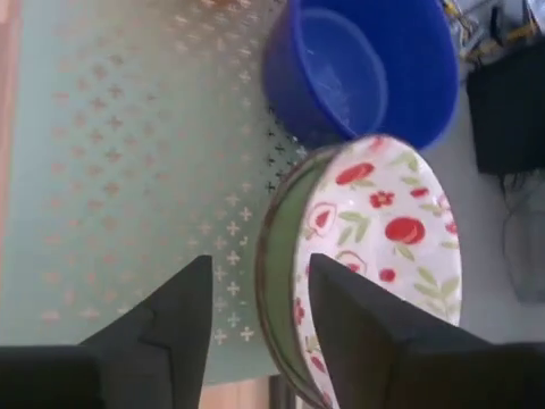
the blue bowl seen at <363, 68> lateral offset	Right: 79 millimeters
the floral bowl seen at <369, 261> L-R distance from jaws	Right: 68 millimeters
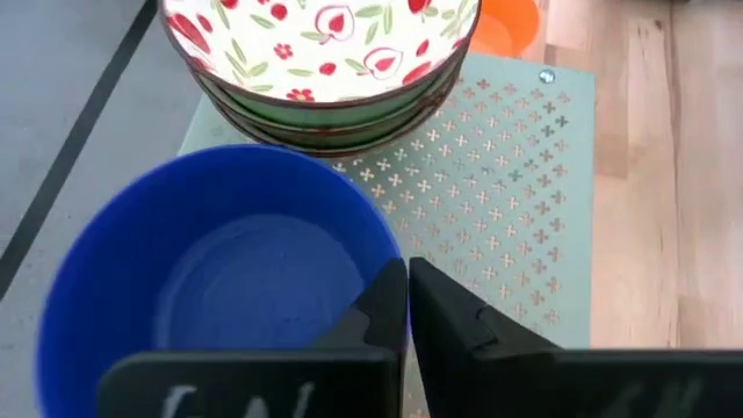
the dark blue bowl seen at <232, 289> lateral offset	Left: 73 millimeters
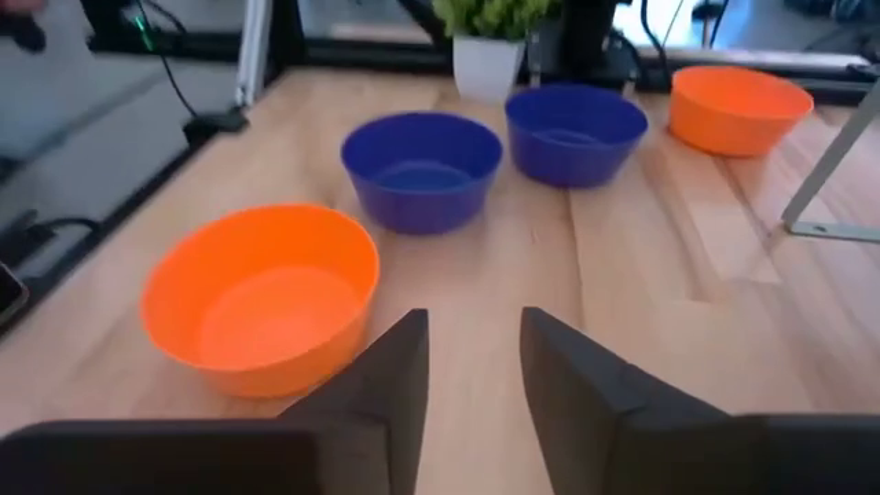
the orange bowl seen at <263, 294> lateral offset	Left: 118 millimeters
